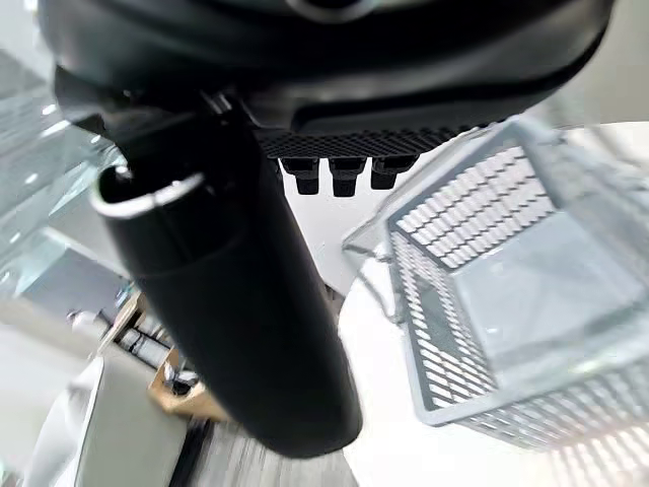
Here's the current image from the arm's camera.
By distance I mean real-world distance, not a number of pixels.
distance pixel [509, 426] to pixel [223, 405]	341 mm
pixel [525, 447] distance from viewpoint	361 mm
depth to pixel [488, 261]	539 mm
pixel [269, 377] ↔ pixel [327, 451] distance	38 mm
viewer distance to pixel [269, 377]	66 mm
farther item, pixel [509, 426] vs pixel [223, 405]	Pixel [509, 426]
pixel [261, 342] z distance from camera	63 mm
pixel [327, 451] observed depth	87 mm
